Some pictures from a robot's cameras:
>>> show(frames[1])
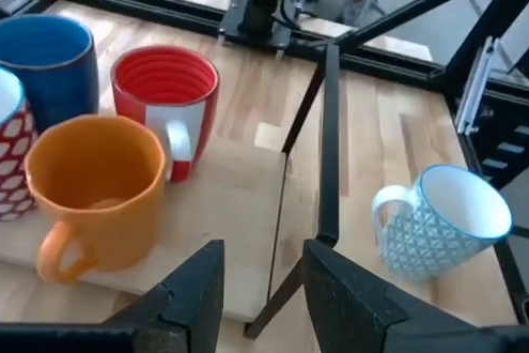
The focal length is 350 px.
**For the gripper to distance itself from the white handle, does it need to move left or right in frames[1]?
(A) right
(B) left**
B

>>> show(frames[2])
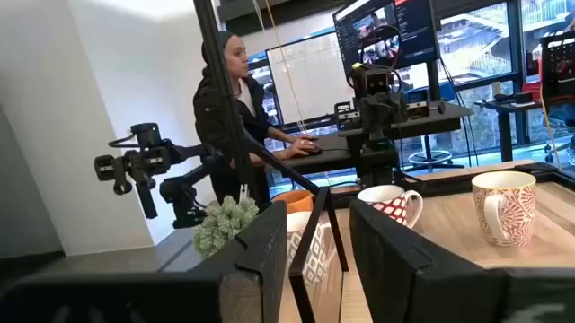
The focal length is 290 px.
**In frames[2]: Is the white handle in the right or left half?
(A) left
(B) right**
B

